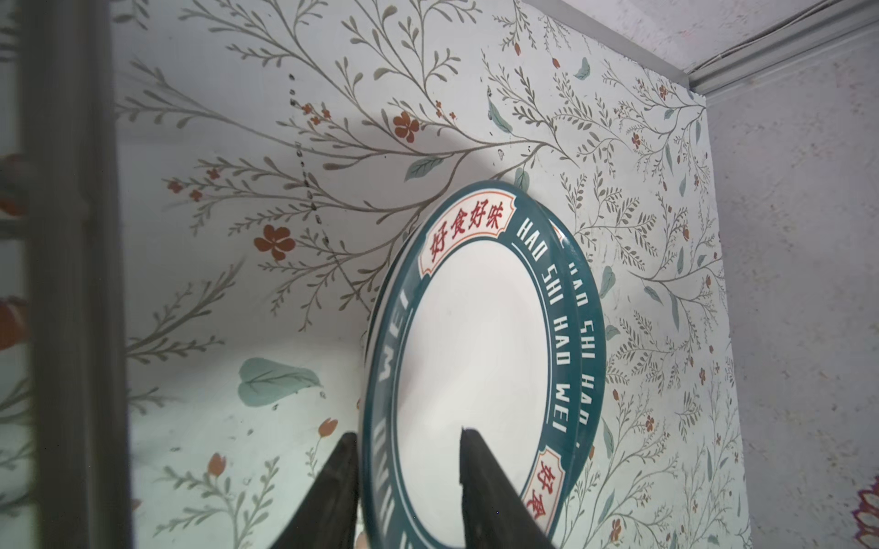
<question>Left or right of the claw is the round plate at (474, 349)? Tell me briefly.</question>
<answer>My answer: right.</answer>
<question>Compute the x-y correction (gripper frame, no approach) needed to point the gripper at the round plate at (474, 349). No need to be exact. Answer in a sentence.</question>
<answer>The in-plane displacement from the gripper axis to the round plate at (474, 349) amounts to 36 millimeters to the right and 26 millimeters down.</answer>
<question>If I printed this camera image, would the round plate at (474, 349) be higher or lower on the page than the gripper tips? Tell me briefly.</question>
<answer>The round plate at (474, 349) is higher in the camera image.</answer>
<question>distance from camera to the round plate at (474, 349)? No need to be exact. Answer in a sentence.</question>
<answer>The round plate at (474, 349) sits about 173 millimeters away.</answer>
